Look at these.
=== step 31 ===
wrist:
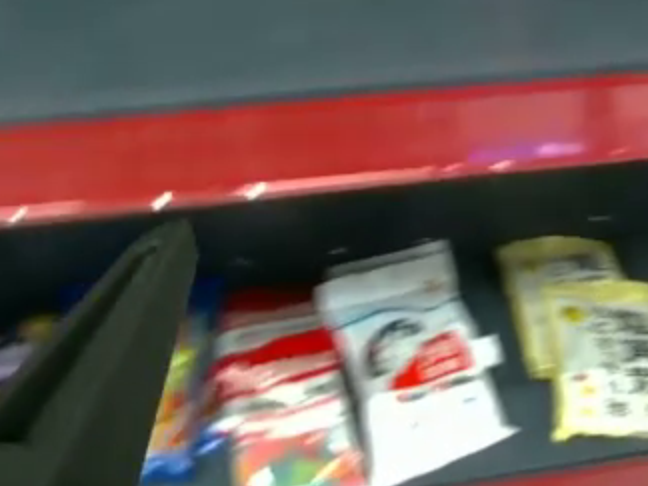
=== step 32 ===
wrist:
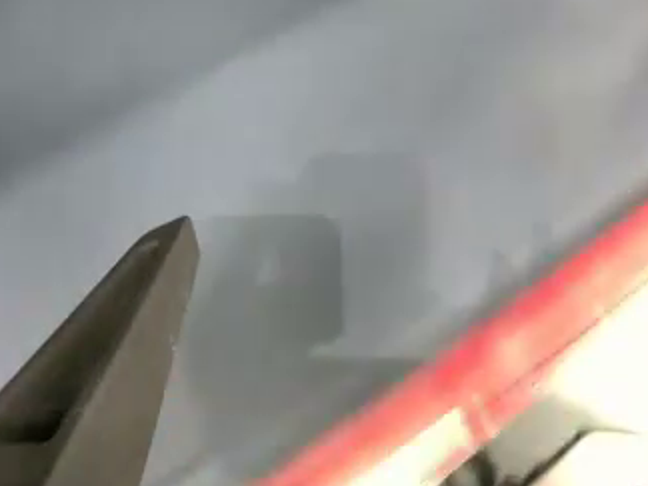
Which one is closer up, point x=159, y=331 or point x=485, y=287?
Point x=159, y=331

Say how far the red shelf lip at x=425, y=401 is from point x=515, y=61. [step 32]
Roughly 14.7 centimeters

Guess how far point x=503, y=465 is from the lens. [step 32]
Roughly 107.7 centimeters

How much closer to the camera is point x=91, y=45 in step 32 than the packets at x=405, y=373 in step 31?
34.9 centimeters

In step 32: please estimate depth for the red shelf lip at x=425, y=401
Roughly 22.4 centimeters

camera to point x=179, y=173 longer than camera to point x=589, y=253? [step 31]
No

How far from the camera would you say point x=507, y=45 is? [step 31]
Roughly 31.6 centimeters

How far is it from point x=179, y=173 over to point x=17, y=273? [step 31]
Roughly 54.2 centimeters

